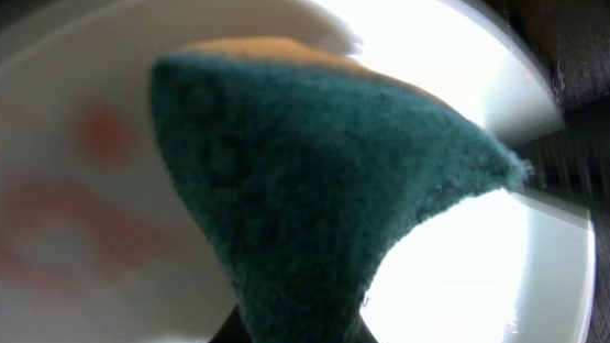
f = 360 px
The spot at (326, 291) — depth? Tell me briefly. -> The camera sees the spot at (326, 291) at a depth of 6.7 cm.
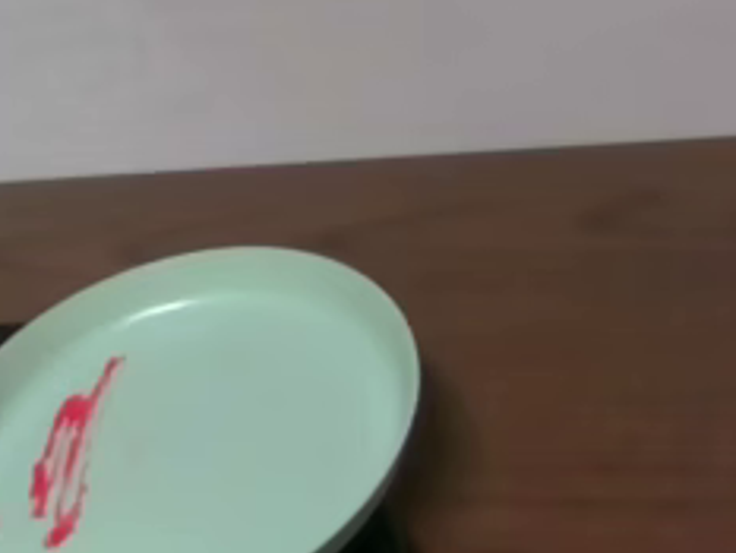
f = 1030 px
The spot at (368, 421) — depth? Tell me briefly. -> The camera sees the spot at (368, 421) at a depth of 35.5 cm.
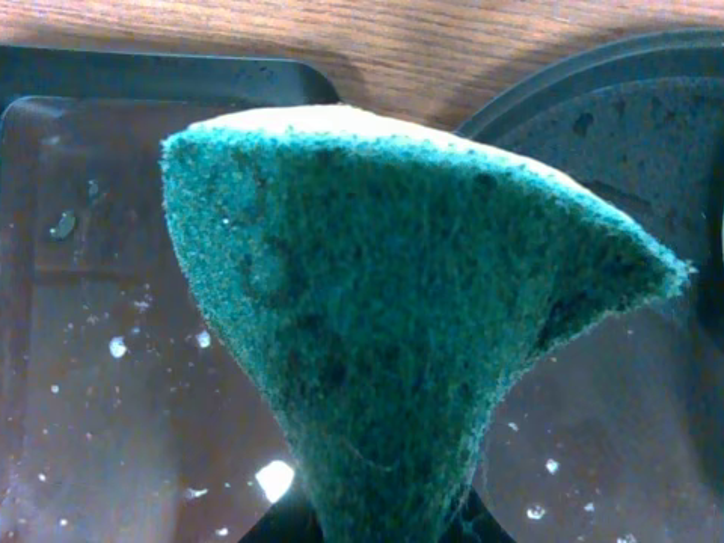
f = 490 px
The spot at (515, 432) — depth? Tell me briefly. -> The camera sees the spot at (515, 432) at a depth of 24.7 cm.
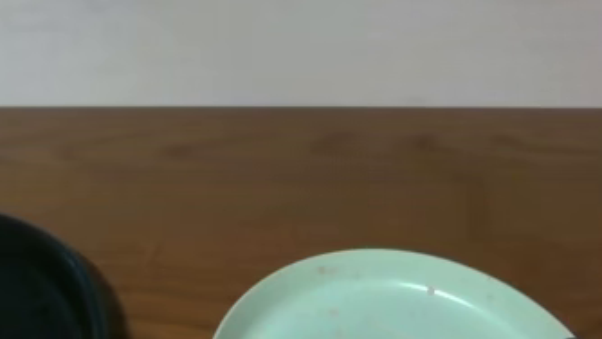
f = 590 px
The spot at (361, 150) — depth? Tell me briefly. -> The camera sees the spot at (361, 150) at a depth of 53.2 cm.
